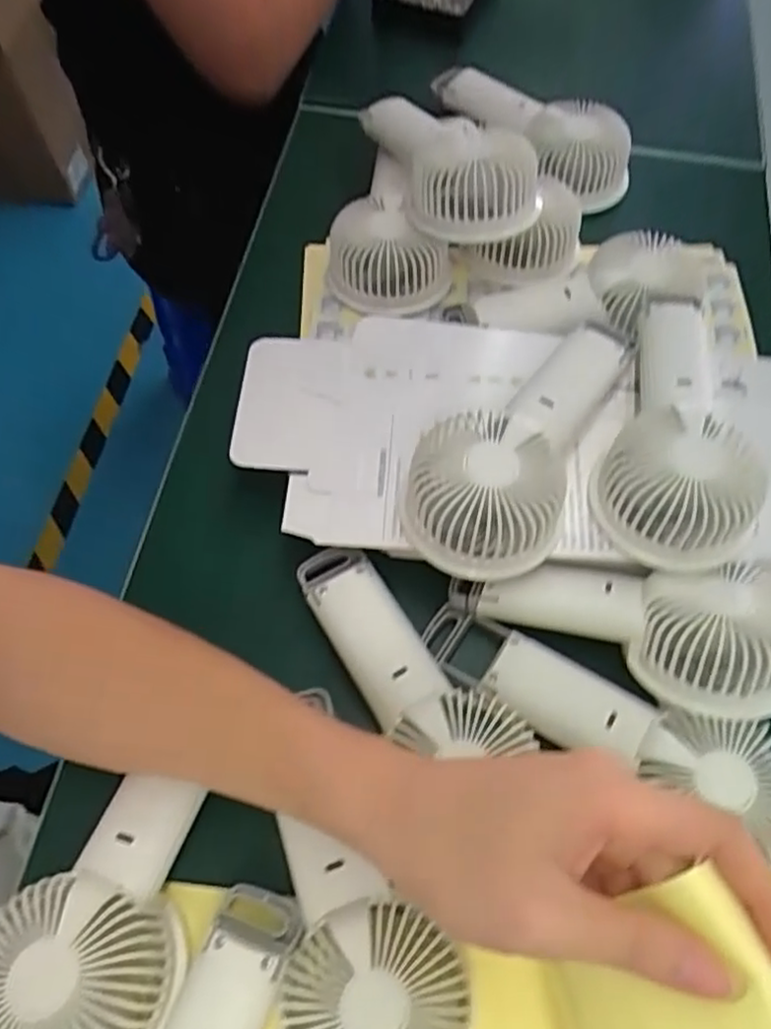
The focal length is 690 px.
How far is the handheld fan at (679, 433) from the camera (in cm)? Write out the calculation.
Edges: (701, 308), (626, 554)
True size ≈ 14.4 cm
Apparent size = √((701 - 626)² + (554 - 308)²) = 257 px
Distance from the camera = focal length · true size / apparent size = 690 · 14.4 / 257 = 38.7 cm
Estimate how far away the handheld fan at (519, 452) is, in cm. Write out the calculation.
Edges: (585, 325), (482, 581)
True size ≈ 15.3 cm
Apparent size = √((585 - 482)² + (581 - 325)²) = 276 px
Distance from the camera = focal length · true size / apparent size = 690 · 15.3 / 276 = 38.2 cm
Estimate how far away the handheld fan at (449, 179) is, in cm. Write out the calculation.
Edges: (361, 125), (538, 180)
True size ≈ 12.6 cm
Apparent size = √((538 - 361)² + (180 - 125)²) = 185 px
Distance from the camera = focal length · true size / apparent size = 690 · 12.6 / 185 = 47.0 cm
